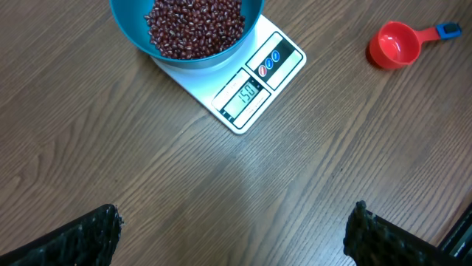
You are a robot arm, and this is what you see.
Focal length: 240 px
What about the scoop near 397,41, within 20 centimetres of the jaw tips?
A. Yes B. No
B.
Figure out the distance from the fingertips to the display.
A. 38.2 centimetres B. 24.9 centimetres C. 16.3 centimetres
B.
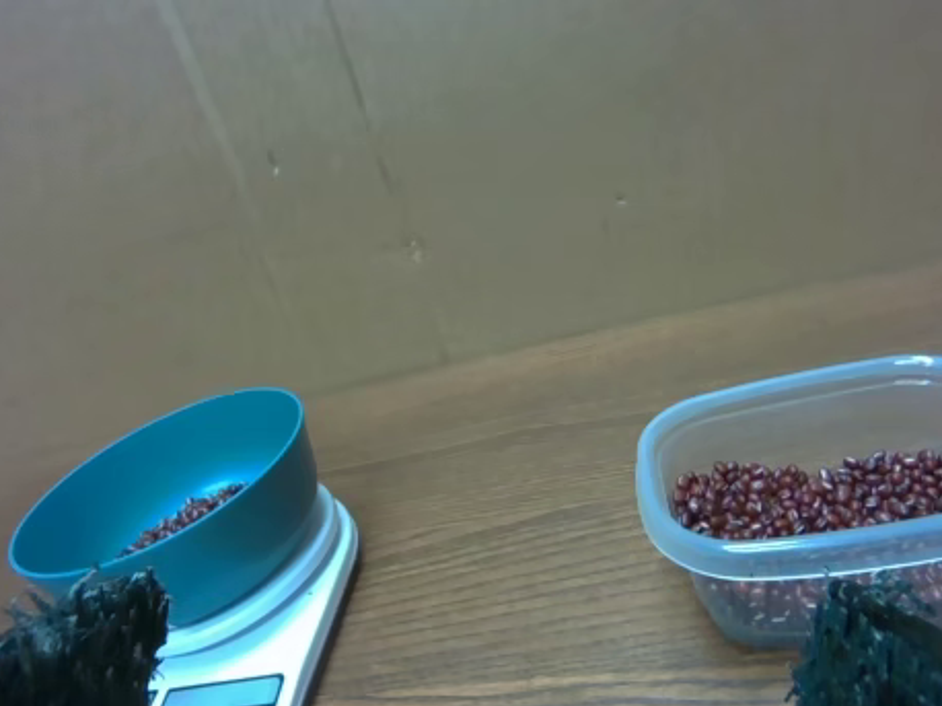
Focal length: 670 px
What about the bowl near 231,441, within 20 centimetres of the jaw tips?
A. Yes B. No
B.
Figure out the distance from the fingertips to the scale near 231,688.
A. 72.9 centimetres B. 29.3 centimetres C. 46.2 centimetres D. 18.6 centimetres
B.
